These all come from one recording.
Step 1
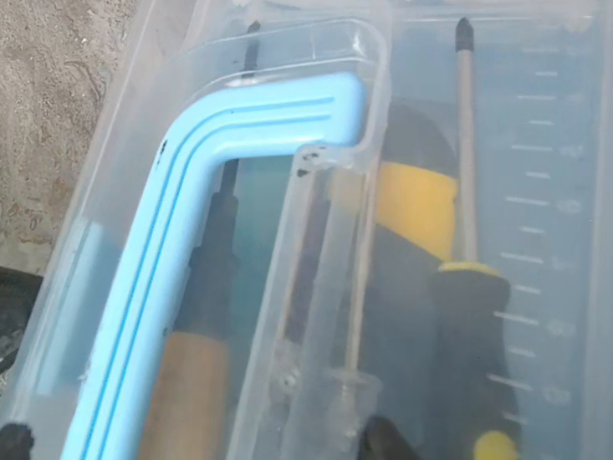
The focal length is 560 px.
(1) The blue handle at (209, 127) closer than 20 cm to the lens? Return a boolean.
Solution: True
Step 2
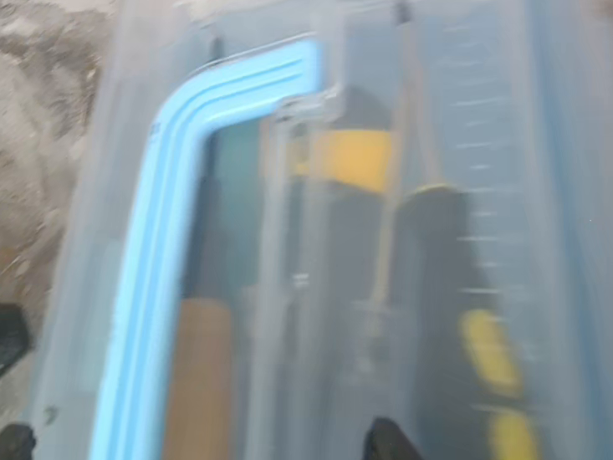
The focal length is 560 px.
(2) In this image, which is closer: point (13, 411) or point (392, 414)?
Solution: It looks like point (392, 414) is nearer.
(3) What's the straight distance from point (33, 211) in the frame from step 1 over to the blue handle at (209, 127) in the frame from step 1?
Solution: It's about 22.6 cm.
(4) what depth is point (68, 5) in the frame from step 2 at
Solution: That's 37.4 cm.
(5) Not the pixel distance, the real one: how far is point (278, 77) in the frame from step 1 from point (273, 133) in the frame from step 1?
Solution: They're about 1.6 cm apart.
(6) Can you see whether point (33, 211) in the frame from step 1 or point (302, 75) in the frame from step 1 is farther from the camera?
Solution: That's point (33, 211) in the frame from step 1.
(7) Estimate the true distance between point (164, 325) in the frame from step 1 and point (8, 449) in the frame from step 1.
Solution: It's about 5.4 cm.
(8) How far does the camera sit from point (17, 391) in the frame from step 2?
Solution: Roughly 28.5 cm from the viewpoint.
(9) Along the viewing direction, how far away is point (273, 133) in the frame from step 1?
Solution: 13.2 cm or so.
